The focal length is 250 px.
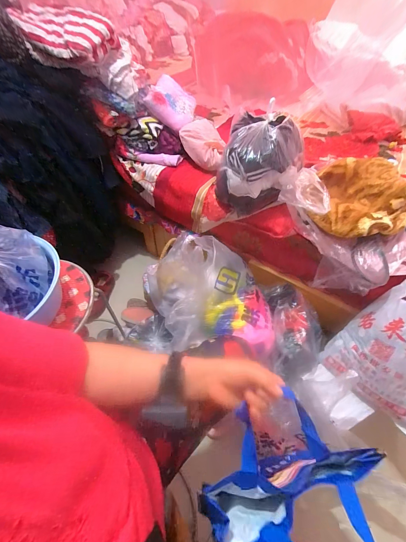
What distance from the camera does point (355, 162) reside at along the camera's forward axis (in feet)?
2.303

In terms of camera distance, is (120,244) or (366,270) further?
(120,244)

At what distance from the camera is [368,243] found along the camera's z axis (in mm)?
630

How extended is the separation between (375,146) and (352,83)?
33.6cm

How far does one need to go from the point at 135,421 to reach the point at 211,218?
618mm

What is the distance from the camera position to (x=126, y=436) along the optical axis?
0.349 metres

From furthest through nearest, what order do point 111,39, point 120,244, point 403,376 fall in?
point 120,244
point 111,39
point 403,376

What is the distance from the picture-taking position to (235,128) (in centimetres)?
71.3

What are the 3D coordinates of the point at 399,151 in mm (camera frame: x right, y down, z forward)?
(752, -458, 943)

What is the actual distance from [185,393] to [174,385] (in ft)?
0.064

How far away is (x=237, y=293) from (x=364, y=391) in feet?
1.333

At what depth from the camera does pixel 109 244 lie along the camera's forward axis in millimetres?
1151

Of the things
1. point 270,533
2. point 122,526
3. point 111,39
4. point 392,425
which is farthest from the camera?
point 392,425

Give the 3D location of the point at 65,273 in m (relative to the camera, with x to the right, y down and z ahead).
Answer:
(-0.354, 0.005, 0.633)

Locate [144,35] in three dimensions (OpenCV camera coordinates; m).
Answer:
(-0.384, -1.540, 1.607)

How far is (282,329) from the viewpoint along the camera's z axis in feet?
2.354

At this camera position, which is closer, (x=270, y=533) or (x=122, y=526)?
(x=122, y=526)

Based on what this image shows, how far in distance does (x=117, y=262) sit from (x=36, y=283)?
670mm

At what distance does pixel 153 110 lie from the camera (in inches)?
33.90

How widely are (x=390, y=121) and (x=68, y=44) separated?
121.9 centimetres

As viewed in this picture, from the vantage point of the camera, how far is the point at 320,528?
67.4 cm

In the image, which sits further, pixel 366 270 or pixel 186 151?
pixel 186 151

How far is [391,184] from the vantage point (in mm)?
647
